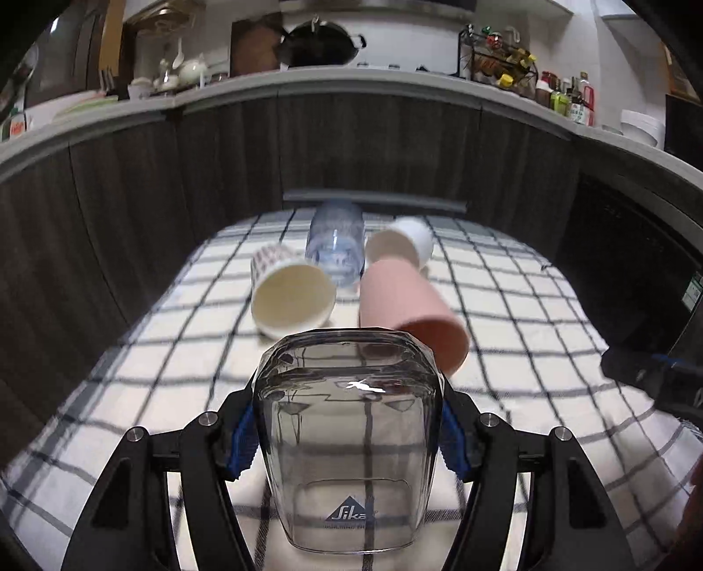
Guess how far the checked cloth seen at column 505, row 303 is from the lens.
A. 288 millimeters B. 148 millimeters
A
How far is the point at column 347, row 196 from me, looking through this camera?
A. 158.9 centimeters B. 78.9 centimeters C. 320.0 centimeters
B
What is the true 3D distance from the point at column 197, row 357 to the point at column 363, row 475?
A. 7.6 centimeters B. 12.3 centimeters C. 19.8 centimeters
C
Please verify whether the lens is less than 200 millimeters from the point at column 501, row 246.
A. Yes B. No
B
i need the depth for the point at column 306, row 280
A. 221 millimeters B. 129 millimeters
A
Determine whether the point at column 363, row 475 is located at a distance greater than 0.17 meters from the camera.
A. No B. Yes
A
